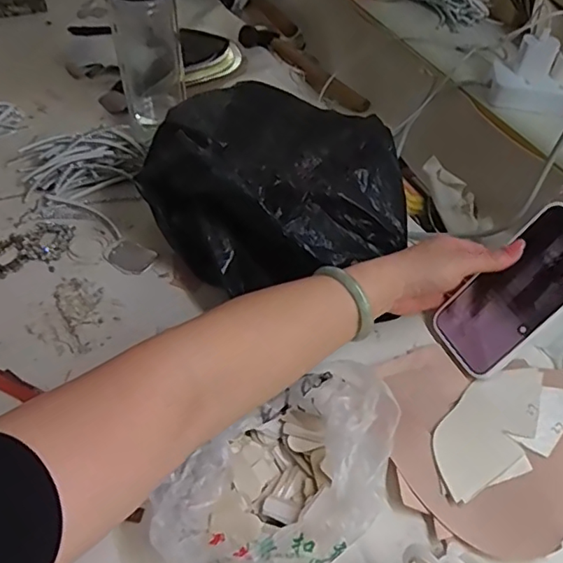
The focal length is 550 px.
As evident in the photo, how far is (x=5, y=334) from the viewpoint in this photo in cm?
52.6

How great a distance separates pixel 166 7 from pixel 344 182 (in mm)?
300

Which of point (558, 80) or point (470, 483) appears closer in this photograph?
point (470, 483)

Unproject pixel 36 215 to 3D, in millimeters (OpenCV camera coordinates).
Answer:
(-277, -75, 638)

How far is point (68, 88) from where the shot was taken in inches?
33.49

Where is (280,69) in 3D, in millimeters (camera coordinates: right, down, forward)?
(-1, -352, 903)

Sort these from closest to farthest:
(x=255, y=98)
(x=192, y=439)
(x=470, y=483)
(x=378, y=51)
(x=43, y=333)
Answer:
(x=192, y=439) → (x=470, y=483) → (x=43, y=333) → (x=255, y=98) → (x=378, y=51)

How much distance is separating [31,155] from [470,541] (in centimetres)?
62.6

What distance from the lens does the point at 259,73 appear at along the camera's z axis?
0.90m

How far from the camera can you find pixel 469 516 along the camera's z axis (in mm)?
419

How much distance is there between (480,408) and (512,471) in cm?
6.1

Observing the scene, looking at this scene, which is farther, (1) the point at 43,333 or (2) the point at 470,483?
(1) the point at 43,333

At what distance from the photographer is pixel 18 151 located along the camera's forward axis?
682mm

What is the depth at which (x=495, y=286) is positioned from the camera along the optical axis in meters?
0.51

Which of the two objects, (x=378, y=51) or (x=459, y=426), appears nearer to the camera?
(x=459, y=426)

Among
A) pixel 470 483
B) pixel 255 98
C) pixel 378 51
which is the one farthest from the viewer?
pixel 378 51

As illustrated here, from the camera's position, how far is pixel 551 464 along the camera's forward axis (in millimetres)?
439

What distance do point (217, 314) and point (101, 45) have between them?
67.7cm

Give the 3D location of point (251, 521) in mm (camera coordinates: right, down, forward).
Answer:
(-22, 176, 412)

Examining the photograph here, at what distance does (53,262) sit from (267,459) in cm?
31.4

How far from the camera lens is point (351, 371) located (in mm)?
458

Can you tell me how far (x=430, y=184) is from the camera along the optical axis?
690mm
